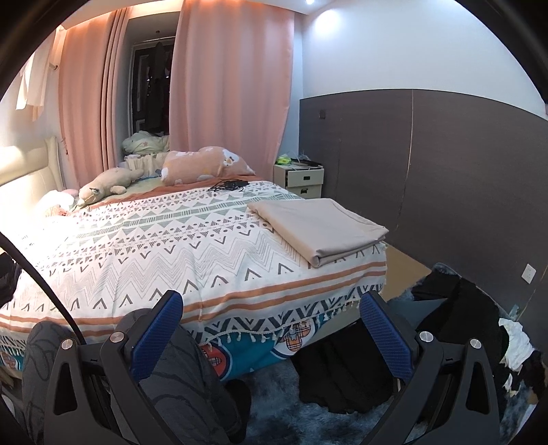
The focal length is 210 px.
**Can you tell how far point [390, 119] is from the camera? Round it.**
125 cm

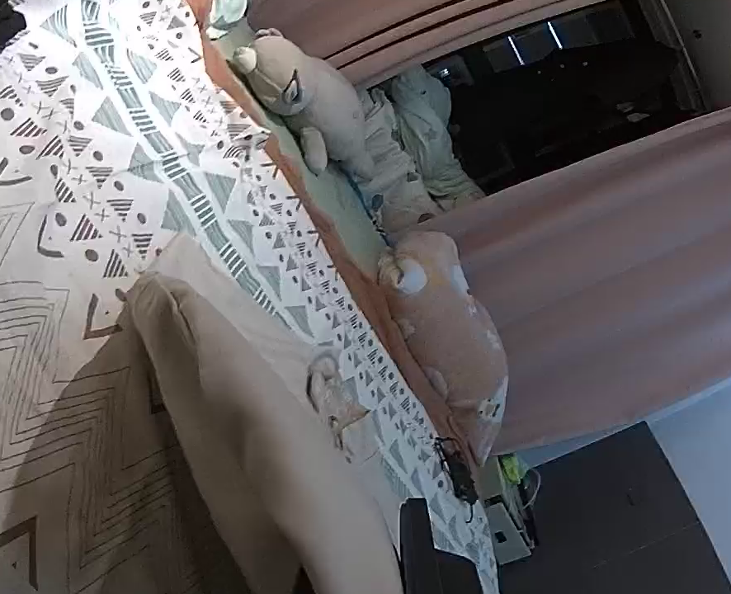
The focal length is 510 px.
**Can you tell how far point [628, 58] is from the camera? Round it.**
179 cm

